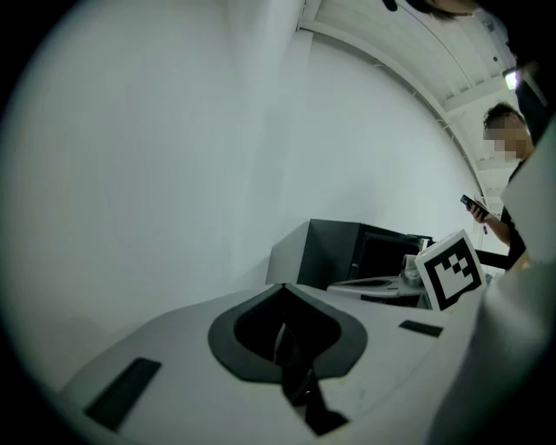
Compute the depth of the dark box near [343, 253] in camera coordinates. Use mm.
I'd estimate 346 millimetres.

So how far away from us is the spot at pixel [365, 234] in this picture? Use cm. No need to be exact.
I'd estimate 31 centimetres.

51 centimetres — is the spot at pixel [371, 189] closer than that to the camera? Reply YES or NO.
NO

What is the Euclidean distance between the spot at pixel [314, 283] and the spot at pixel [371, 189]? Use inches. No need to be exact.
About 25 inches apart.

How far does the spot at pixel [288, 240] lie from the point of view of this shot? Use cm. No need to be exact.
Looks like 65 centimetres.

